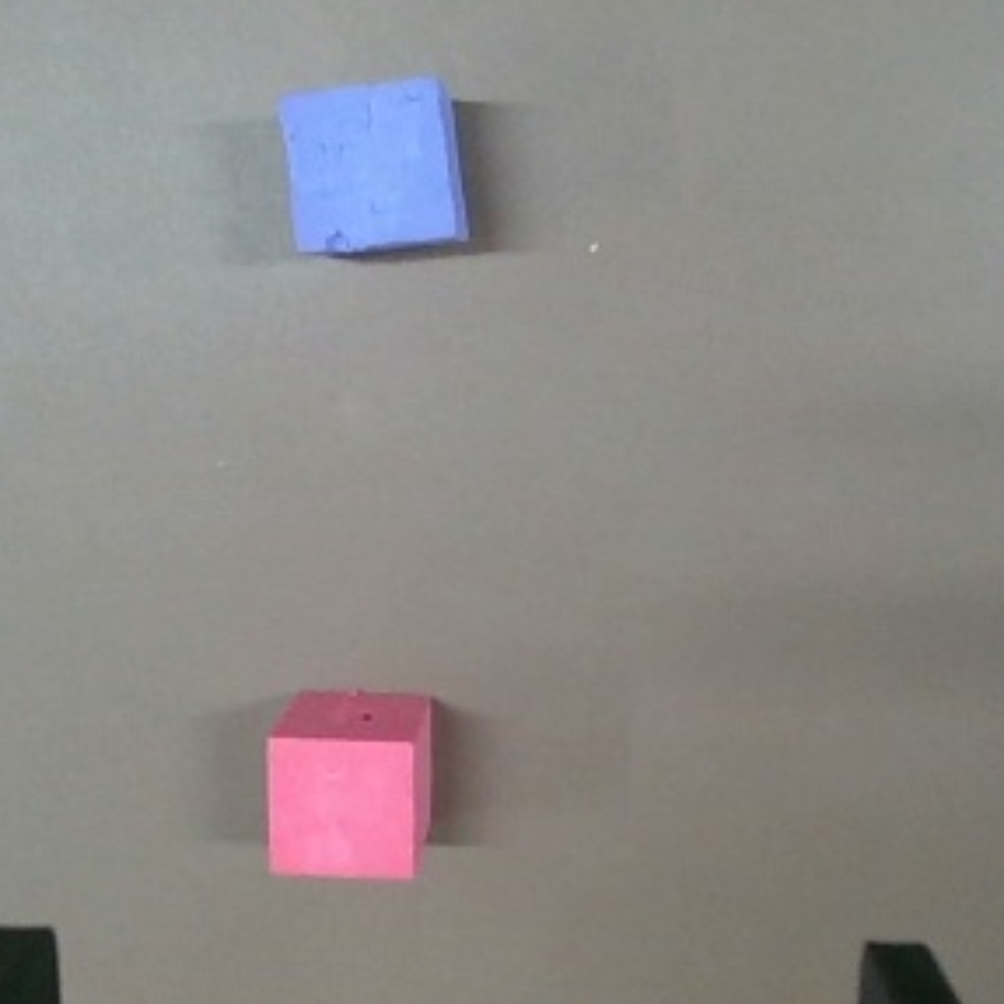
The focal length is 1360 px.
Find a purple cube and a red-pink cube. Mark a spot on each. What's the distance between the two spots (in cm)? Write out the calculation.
Purple cube: at (376, 183), depth ≈ 50.6 cm
Red-pink cube: at (351, 753), depth ≈ 54.4 cm
Offset across the image ≈ 22.0 cm
Depth offset = 54.4 - 50.6 = 3.8 cm
Distance = √(offset across the image² + depth offset²) = √(22.0² + 3.8²) = 22.3 cm
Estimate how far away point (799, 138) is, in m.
0.554
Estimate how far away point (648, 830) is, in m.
0.606
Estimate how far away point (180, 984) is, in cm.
62.5
